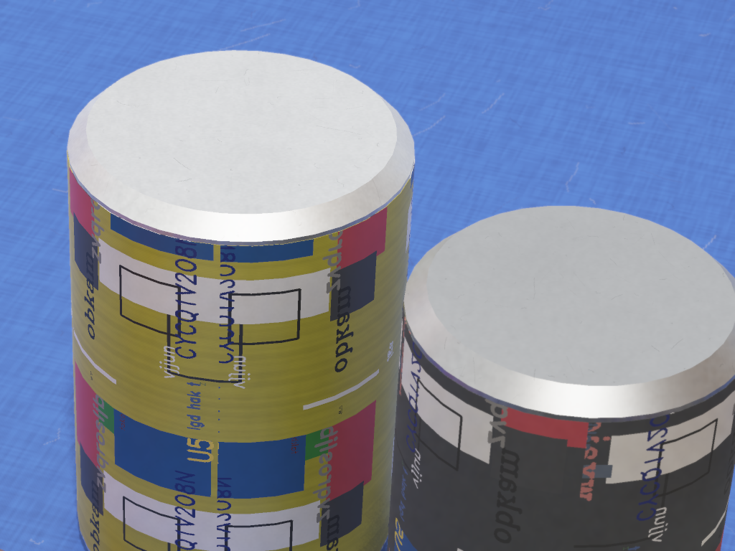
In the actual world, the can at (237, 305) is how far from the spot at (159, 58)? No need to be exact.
271 mm

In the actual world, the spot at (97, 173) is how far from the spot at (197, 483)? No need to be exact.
73 mm

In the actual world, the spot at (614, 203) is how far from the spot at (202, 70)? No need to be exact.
198 mm

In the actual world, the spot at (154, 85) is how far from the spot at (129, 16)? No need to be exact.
253 mm

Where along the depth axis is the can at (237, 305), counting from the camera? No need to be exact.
513 mm

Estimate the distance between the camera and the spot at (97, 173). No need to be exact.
517 mm

